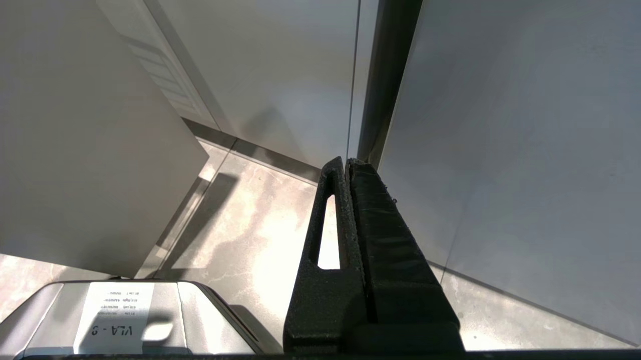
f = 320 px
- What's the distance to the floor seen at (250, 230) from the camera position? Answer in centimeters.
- 80.0 centimeters
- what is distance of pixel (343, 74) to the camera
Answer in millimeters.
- 422 millimeters
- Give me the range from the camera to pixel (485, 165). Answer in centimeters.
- 32.7 centimeters
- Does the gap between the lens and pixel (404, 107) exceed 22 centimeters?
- yes
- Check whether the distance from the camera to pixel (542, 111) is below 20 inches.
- yes
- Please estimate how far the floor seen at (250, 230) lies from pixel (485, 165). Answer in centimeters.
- 60.1 centimeters
